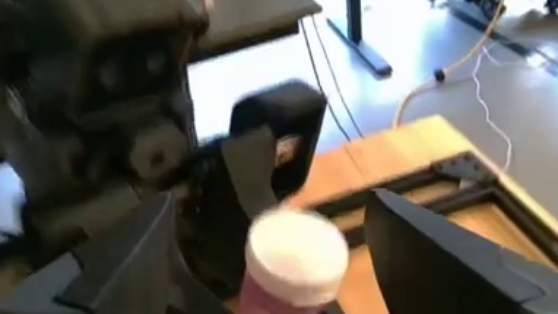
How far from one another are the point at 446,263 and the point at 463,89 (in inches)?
93.29

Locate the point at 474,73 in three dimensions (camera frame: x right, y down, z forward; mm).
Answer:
(935, -406, 2366)

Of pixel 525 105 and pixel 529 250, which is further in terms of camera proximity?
pixel 525 105

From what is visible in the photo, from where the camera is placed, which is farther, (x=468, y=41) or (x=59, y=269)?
(x=468, y=41)

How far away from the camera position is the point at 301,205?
0.661 metres

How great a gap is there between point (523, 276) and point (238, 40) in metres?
0.775

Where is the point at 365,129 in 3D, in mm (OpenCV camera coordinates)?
(380, -126, 2154)

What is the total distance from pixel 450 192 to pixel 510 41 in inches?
87.63

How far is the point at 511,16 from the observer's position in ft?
8.955

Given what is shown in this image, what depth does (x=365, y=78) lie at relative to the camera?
2463mm

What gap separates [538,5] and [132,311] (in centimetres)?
322.2

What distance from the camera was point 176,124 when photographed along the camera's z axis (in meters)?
0.175

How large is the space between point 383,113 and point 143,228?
7.231ft

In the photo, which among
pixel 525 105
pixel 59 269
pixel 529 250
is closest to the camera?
pixel 59 269

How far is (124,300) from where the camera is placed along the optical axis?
0.068 metres

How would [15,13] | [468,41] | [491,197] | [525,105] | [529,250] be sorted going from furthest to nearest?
[468,41] > [525,105] > [491,197] > [529,250] > [15,13]

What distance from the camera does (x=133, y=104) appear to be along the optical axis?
0.545ft

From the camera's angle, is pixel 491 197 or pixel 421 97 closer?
pixel 491 197

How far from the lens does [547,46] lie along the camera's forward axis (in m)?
2.453

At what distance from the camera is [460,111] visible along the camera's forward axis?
2.158 m

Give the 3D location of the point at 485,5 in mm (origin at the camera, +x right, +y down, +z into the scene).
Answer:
(1182, -878, 2796)

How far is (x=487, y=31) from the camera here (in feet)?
8.410

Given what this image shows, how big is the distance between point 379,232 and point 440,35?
279.2 cm
